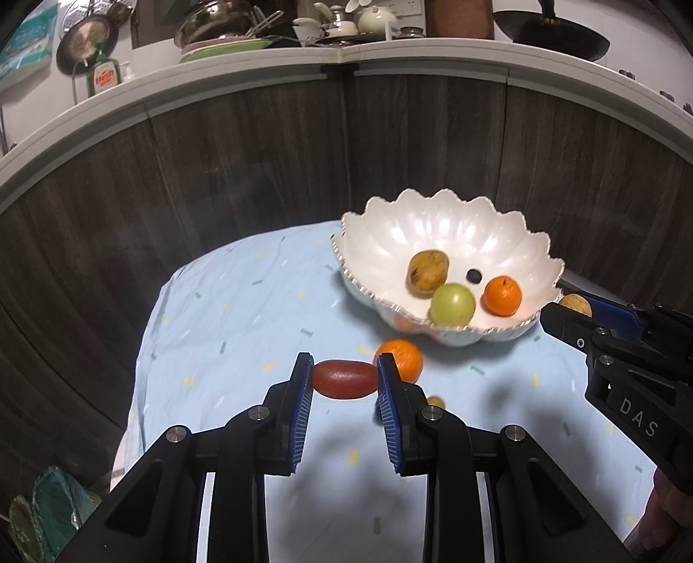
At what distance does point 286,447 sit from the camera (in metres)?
0.06

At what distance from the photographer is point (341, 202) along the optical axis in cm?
73.3

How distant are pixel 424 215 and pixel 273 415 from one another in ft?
1.30

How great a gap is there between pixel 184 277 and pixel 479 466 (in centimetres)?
44.6

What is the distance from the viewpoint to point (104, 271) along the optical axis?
0.34 metres

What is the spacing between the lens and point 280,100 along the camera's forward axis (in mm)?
468

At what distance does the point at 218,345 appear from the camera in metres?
0.29

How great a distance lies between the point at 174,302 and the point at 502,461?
1.348 feet

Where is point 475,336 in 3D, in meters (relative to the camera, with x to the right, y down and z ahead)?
(0.107, 0.045, 0.210)

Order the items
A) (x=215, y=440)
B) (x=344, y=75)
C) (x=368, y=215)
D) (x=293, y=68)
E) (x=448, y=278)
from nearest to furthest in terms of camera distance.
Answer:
(x=215, y=440), (x=448, y=278), (x=368, y=215), (x=293, y=68), (x=344, y=75)

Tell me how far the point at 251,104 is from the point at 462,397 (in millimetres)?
565

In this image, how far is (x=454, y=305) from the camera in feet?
0.84

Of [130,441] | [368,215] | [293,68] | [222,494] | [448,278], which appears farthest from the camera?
[293,68]

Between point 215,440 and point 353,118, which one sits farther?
point 353,118

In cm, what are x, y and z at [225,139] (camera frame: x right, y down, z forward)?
(-22.0, -26.1, 42.8)

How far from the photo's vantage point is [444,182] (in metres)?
0.53

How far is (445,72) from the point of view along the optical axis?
38.4 centimetres

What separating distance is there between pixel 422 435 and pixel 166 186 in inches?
19.70

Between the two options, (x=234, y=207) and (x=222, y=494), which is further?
(x=234, y=207)

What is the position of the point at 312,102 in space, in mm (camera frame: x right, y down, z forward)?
(-74, -396, 523)

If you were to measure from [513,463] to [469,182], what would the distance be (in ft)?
1.78

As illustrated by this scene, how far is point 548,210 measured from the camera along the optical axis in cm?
39.7
